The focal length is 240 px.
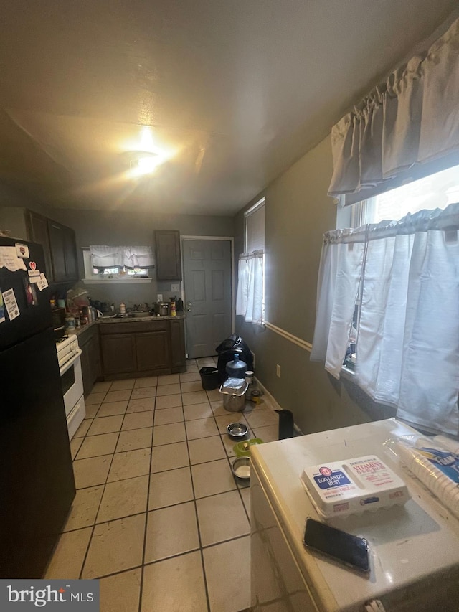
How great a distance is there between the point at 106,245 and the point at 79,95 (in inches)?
104

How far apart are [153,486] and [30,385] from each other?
3.79ft

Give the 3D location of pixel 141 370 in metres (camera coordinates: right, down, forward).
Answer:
(-1.24, 0.91, 3.40)

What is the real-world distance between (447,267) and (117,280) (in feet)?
12.4

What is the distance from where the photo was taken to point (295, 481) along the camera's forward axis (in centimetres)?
76

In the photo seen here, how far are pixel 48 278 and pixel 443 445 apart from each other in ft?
11.0

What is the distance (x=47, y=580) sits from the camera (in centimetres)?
107

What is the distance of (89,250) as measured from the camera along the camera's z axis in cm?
360

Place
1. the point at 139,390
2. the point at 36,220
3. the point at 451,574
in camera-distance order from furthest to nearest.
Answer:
the point at 139,390, the point at 36,220, the point at 451,574

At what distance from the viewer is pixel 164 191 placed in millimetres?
2717

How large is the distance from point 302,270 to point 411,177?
3.14 ft

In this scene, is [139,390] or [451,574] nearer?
[451,574]

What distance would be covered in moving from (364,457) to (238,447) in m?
1.45

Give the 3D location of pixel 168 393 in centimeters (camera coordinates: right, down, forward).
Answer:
(-76, 110, 300)

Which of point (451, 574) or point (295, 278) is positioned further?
point (295, 278)

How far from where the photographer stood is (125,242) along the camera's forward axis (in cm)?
369

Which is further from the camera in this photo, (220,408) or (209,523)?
(220,408)

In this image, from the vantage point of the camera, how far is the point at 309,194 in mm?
1847

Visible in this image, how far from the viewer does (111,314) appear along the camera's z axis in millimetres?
3553

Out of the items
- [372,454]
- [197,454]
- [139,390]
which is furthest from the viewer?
[139,390]

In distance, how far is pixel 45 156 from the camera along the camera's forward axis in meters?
1.88

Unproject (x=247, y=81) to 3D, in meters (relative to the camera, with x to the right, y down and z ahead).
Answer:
(0.08, -1.08, 1.16)

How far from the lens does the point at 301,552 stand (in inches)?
22.8
